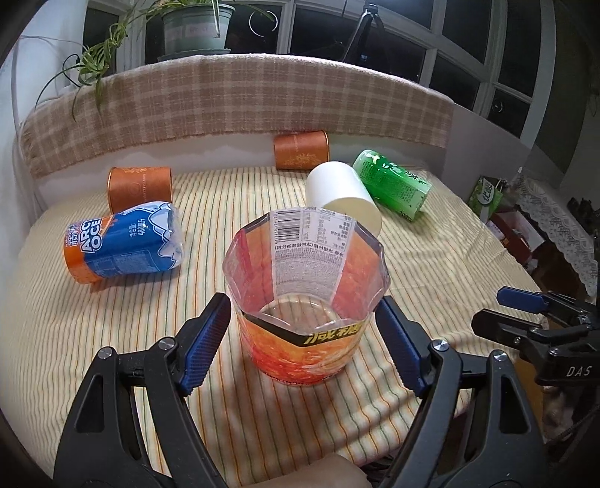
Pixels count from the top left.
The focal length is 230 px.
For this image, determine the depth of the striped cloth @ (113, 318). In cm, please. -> 14.7cm
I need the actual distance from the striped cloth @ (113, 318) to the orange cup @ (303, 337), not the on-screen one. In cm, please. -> 18.5cm
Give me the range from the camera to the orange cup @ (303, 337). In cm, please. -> 8.3cm
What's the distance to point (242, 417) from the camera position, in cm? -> 11.7cm
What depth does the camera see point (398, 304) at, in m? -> 0.201m
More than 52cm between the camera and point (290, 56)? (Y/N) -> N
